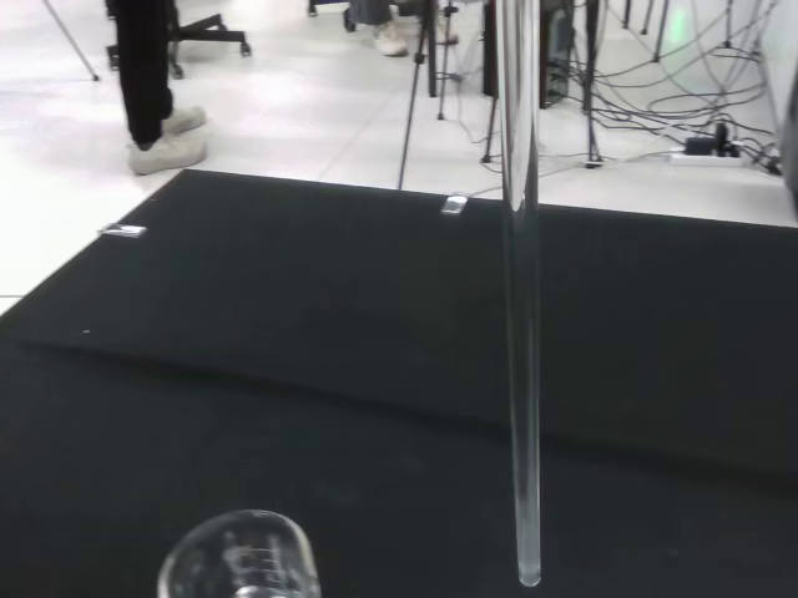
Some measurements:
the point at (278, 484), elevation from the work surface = 0.0 centimetres
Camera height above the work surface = 39.8 centimetres
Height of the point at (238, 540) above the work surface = 8.1 centimetres
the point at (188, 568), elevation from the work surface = 8.4 centimetres
